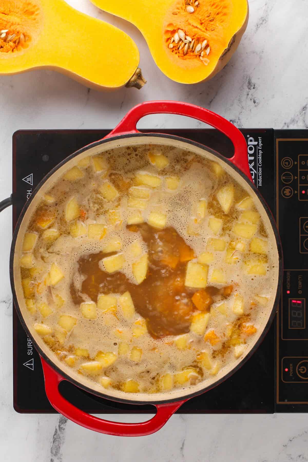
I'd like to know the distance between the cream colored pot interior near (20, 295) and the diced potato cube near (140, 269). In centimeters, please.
12.5

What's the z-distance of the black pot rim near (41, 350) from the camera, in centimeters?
58.8

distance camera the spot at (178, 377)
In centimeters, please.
64.0

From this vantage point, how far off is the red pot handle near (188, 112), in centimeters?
57.8

